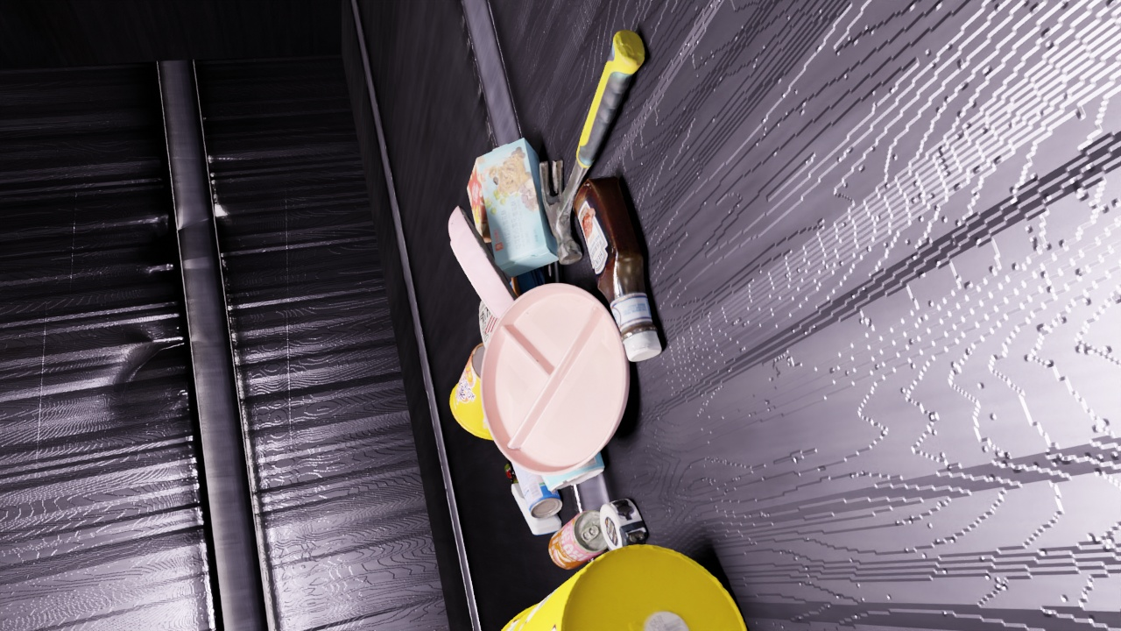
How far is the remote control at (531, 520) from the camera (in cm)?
131.5
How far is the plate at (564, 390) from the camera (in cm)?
96.6
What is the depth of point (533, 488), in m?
1.264
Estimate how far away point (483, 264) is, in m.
1.073
